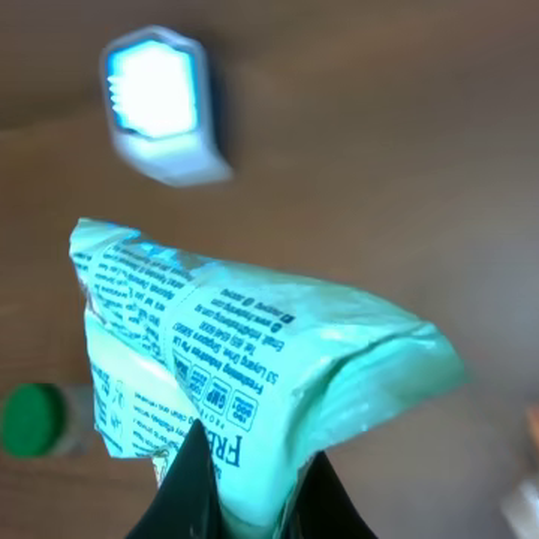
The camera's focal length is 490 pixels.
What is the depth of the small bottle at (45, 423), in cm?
44.2
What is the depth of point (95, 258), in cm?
12.7
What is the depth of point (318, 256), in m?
0.43
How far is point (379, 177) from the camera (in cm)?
41.6
